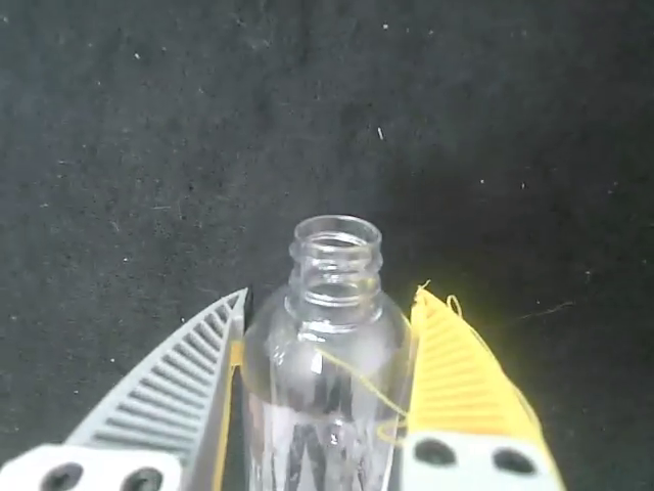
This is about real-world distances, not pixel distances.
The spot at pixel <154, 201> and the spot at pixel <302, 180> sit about 1.9 inches from each other.
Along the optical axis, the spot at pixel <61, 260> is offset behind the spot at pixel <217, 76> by 1.0 inches.
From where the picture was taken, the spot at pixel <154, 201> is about 5.8 inches away.
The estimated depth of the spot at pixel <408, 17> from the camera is 4.8 inches.
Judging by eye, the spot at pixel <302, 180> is 5.5 inches from the camera.
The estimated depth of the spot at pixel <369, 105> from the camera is 5.1 inches.
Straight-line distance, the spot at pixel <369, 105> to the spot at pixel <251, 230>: 2.0 inches.
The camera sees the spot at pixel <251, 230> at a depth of 5.8 inches.
